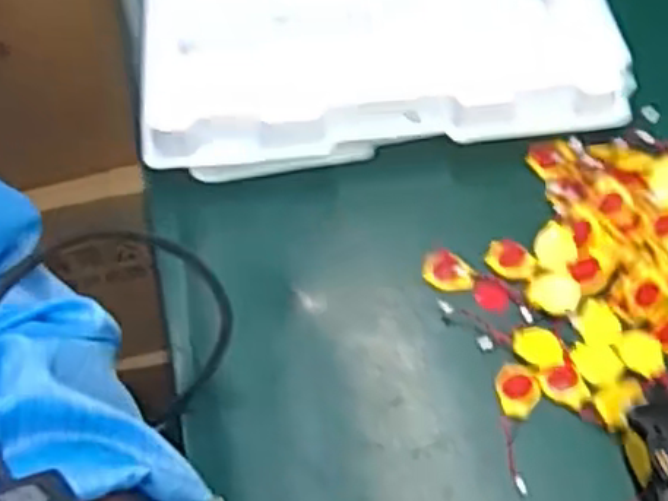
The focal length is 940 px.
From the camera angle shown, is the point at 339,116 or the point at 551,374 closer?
the point at 551,374

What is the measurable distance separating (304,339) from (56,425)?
0.155 meters

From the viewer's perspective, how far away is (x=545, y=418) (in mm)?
427

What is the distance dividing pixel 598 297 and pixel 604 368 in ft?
0.128

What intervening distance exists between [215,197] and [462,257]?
13.7cm

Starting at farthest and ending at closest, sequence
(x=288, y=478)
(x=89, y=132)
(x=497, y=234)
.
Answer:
(x=89, y=132) > (x=497, y=234) > (x=288, y=478)

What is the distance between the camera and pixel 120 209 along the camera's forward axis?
0.793m

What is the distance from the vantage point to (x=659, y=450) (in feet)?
1.231

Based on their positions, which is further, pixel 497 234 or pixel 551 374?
pixel 497 234

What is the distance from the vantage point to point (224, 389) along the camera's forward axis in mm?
464

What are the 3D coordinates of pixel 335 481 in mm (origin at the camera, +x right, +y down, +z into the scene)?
(1, 105, 426)

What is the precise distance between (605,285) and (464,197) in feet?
0.302

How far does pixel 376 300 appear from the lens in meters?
0.475

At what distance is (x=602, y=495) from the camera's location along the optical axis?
0.403 metres

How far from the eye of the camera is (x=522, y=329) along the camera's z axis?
0.449 metres

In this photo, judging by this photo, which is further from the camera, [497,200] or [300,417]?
[497,200]

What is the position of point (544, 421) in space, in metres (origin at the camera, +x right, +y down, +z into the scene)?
(0.098, 0.079, 0.426)

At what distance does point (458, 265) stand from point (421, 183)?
0.059 metres

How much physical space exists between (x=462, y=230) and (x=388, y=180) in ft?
0.172

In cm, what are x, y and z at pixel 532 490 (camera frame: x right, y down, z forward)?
(8.8, 10.7, 40.9)

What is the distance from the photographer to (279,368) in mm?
464

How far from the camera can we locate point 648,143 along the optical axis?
48.9 cm

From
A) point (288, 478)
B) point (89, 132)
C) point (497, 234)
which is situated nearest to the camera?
point (288, 478)
